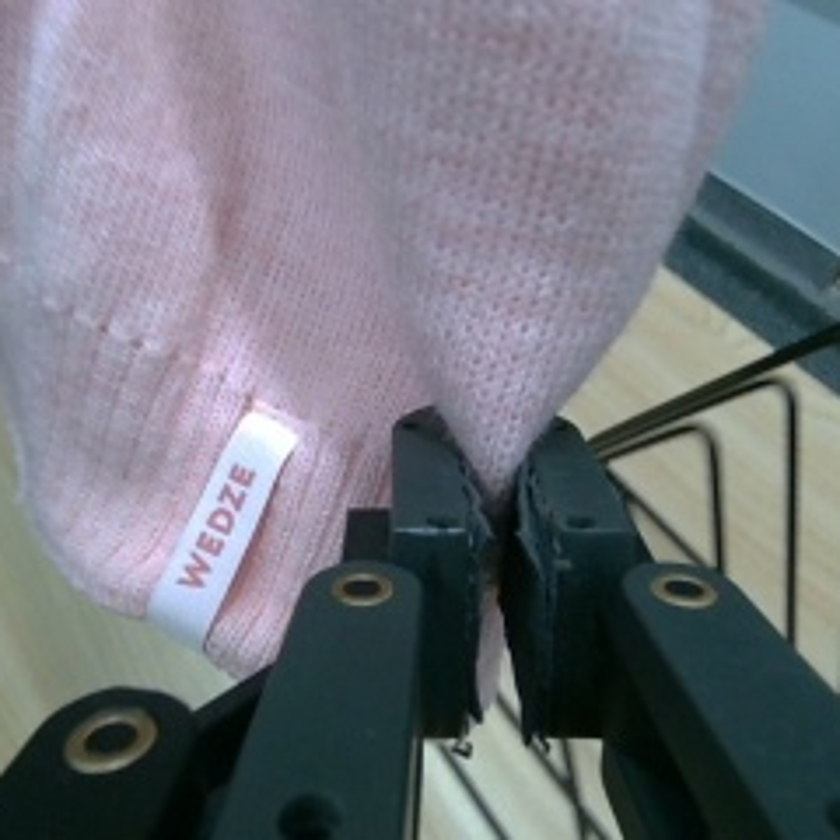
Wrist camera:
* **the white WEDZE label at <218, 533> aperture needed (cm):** 1.2
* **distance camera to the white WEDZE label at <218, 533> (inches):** 5.6
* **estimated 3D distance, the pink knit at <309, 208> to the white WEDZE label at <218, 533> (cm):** 6.4
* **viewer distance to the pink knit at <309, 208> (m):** 0.112
